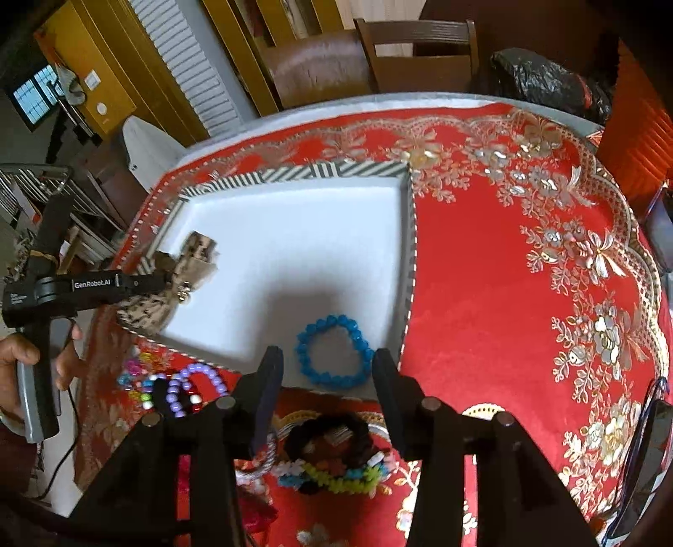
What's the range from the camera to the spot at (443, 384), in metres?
0.170 m
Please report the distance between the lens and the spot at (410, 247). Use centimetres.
20.6 cm
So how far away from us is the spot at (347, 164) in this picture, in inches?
10.2 in
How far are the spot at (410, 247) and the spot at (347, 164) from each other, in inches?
4.8 in
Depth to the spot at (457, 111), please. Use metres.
0.333 m
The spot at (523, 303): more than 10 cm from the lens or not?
yes
